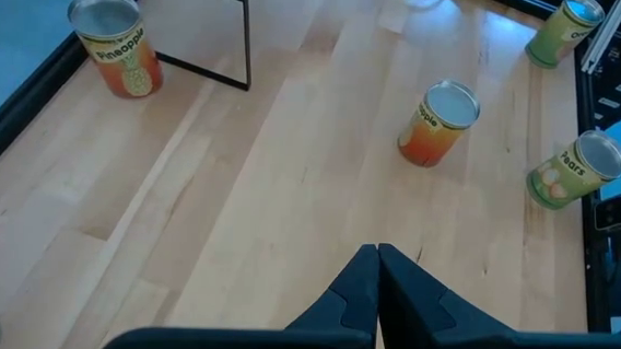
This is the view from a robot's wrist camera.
[request] With a horizontal ruler's zero at the left edge of the photo, which has the larger reading, the green-labelled can at (592,164) or the orange can at (448,111)?
[reply] the green-labelled can
[request] If a laser pointer's dot moved from the orange can at (448,111) to the green-labelled can at (592,164) on a screen displaying this picture, would it travel right or left?
[reply] right
